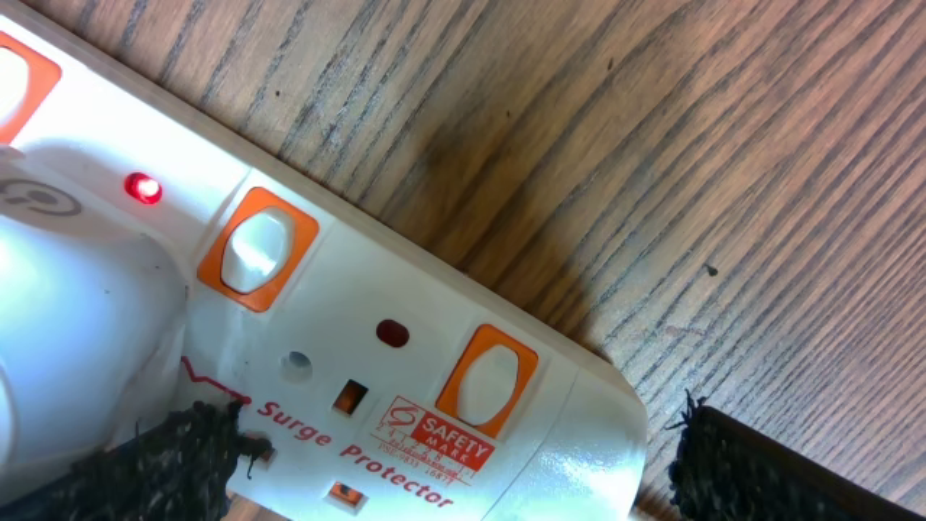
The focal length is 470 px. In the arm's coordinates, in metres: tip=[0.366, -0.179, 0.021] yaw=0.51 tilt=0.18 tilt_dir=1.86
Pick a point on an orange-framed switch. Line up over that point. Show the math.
Orange-framed switch: pixel (494, 349)
Going straight down, the gripper lands at: (457, 412)
Error right in the image ≈ 0.009 m
Error up in the image ≈ 0.013 m
Image right, in the arm's axes = (cos(yaw), sin(yaw)) = (cos(0.51), sin(0.51)) = (0.873, 0.488)
Image up, in the arm's axes = (-sin(yaw), cos(yaw)) = (-0.488, 0.873)
Move = error right × image right + error up × image up = 0.009 × (0.873, 0.488) + 0.013 × (-0.488, 0.873) = (0.002, 0.016) m
Goal = tip + move = (0.366, -0.179) + (0.002, 0.016) = (0.368, -0.163) m
Length of the move = √(0.002² + 0.016²) = 0.016 m
Lined up to begin with (within 0.02 m)? 0.016 < 0.02, so yes
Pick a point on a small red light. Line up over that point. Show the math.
Small red light: pixel (142, 187)
Going straight down, the gripper lands at: (457, 412)
Error right in the image ≈ -0.060 m
Error up in the image ≈ 0.048 m
Image right, in the arm's axes = (cos(yaw), sin(yaw)) = (cos(0.51), sin(0.51)) = (0.873, 0.488)
Image up, in the arm's axes = (-sin(yaw), cos(yaw)) = (-0.488, 0.873)
Move = error right × image right + error up × image up = -0.060 × (0.873, 0.488) + 0.048 × (-0.488, 0.873) = (-0.076, 0.013) m
Goal = tip + move = (0.366, -0.179) + (-0.076, 0.013) = (0.290, -0.166) m
Length of the move = √((-0.076)² + 0.013²) = 0.077 m
Lined up to begin with (within 0.02 m)? 0.077 ≥ 0.02, so no
